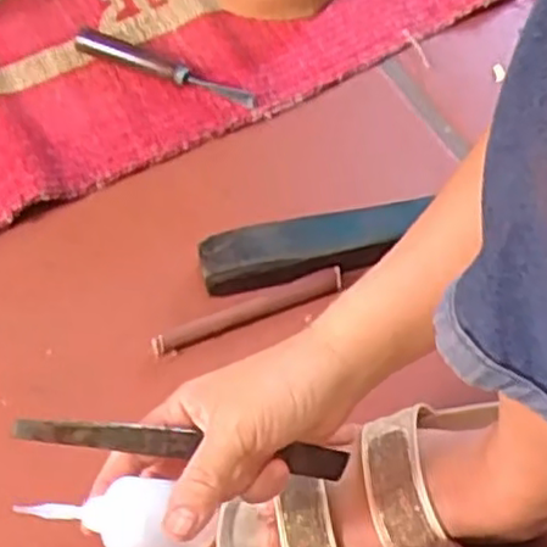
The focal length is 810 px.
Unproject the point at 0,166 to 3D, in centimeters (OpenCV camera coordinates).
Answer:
(-22.1, -8.6, 65.9)

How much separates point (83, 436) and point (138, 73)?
16.03 inches

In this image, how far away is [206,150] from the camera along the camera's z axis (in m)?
0.673

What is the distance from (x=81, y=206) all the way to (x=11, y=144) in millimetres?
89

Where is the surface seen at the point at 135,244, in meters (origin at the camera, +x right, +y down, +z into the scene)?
(-0.108, -0.023, 0.635)

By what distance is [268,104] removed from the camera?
0.692 metres

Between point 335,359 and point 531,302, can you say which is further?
point 335,359

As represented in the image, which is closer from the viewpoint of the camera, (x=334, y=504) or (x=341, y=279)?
(x=334, y=504)

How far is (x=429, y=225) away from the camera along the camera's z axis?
0.405 meters

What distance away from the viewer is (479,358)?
289 millimetres

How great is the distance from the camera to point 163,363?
57.7cm

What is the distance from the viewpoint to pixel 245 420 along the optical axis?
1.223ft

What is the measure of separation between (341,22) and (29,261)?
13.89 inches

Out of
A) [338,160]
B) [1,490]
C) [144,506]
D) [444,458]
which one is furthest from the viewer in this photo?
[338,160]

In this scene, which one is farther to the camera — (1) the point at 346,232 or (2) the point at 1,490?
(1) the point at 346,232

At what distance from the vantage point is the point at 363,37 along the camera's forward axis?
0.733 meters

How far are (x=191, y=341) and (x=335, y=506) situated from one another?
17.1 cm

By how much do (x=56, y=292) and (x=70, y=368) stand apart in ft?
0.221

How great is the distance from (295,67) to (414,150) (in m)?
0.129

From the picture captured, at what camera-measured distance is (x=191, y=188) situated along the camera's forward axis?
0.664 meters

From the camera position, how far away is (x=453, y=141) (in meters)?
0.698

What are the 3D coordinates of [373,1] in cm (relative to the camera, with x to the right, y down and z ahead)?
(9.2, -24.9, 75.0)

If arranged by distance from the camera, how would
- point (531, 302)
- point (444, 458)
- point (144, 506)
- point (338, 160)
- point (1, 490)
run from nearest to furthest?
point (531, 302) → point (144, 506) → point (444, 458) → point (1, 490) → point (338, 160)
